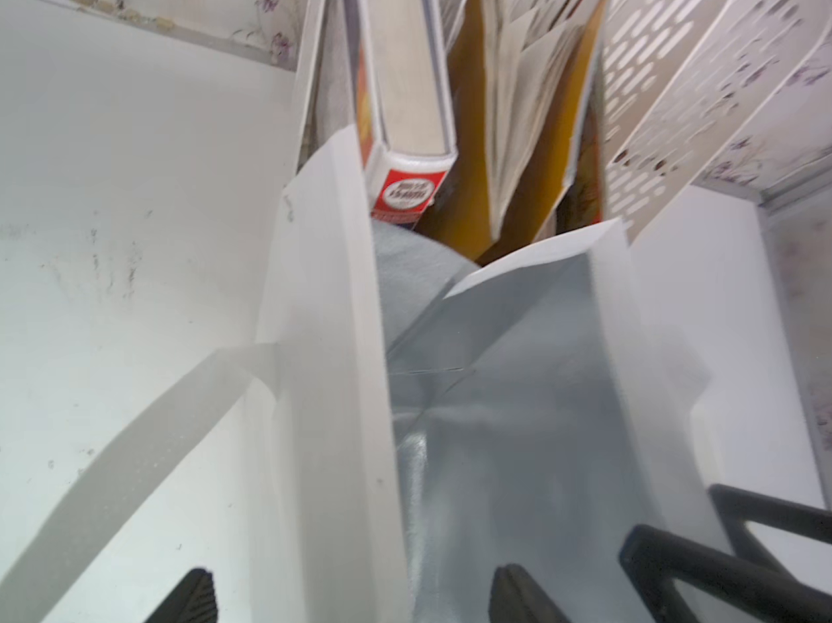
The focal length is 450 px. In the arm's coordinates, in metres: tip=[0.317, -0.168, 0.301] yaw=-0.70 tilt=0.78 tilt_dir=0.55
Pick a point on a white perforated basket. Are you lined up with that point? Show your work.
White perforated basket: at (769, 30)
Going straight down, the gripper lands at: (252, 496)
Gap right in the image ≈ 0.327 m
Gap up in the image ≈ 0.302 m
Image right, in the arm's axes = (cos(yaw), sin(yaw)) = (cos(-0.70), sin(-0.70)) = (0.765, -0.644)
Image up, in the arm's axes = (-sin(yaw), cos(yaw)) = (0.644, 0.765)
Move = gap right * image right + gap up * image up = 0.327 * (0.765, -0.644) + 0.302 * (0.644, 0.765) = (0.445, 0.020) m
New position = tip + move = (0.317, -0.168) + (0.445, 0.020) = (0.762, -0.148) m
Distance to move = sqrt(0.445^2 + 0.020^2) = 0.445 m
Lined up (within 0.02 m)? 0.445 >= 0.02, so no
